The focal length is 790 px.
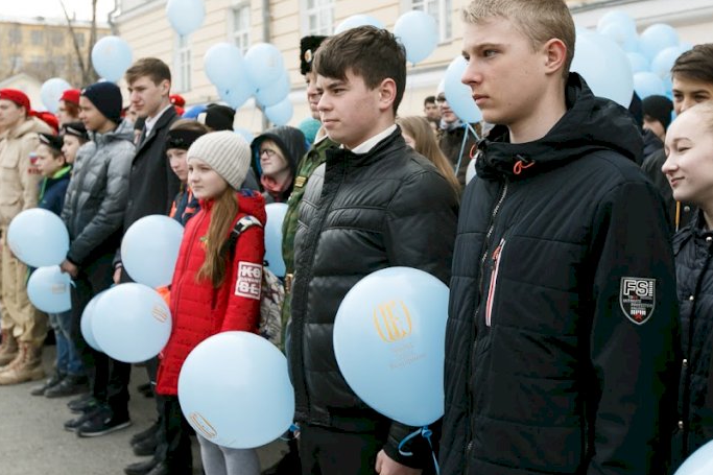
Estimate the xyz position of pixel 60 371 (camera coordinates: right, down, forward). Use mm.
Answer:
(-2345, 1057, 6237)

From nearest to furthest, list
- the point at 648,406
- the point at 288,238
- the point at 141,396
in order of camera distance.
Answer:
the point at 648,406 → the point at 288,238 → the point at 141,396

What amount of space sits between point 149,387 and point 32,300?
3.83 ft

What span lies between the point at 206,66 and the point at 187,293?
4064 mm

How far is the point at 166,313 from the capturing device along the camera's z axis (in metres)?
3.66

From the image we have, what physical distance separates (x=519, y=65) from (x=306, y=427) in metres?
1.44

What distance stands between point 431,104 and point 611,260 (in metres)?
7.07

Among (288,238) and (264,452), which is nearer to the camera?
(288,238)

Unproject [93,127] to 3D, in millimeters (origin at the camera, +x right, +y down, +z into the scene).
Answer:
(-1904, -793, 5725)

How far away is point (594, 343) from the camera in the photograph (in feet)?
5.20

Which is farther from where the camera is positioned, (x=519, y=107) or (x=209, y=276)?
(x=209, y=276)

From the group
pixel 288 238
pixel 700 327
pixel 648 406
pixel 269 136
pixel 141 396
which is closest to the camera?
pixel 648 406

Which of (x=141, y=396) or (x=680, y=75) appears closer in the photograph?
(x=680, y=75)

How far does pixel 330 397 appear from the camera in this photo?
2526mm

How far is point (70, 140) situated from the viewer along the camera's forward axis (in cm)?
619

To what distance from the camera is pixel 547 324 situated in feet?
5.41

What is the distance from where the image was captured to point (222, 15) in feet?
56.9

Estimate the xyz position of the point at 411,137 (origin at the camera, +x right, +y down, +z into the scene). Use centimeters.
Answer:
(26, -47, 370)

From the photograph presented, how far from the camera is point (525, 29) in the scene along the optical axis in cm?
172

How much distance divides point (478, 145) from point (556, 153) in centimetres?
33

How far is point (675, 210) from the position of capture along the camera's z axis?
3.40 meters

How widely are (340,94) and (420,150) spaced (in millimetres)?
1209

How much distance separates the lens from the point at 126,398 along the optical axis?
545cm
